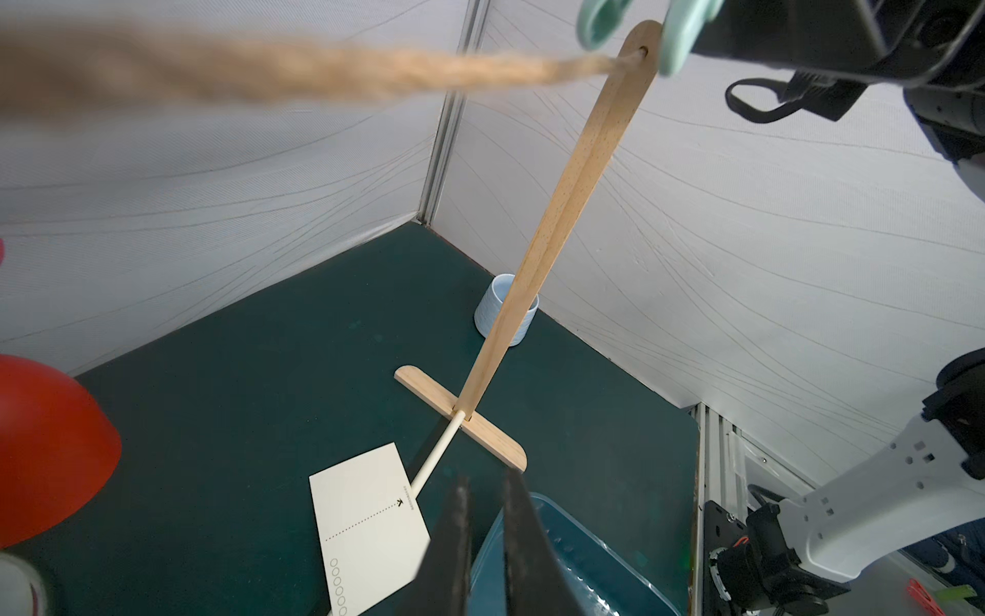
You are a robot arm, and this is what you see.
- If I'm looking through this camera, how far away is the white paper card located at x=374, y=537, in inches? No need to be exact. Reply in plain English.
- Seen from the camera, the white paper card located at x=374, y=537 lies at a depth of 14 inches.
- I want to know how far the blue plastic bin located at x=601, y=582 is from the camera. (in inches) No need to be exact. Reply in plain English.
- Seen from the camera, the blue plastic bin located at x=601, y=582 lies at a depth of 16 inches.
